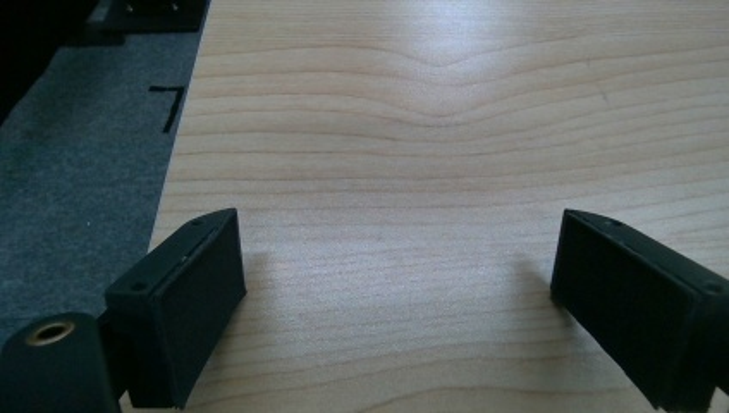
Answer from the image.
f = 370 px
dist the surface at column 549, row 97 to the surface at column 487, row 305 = 8.1 cm
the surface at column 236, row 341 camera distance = 9.5 cm
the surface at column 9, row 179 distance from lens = 92.2 cm
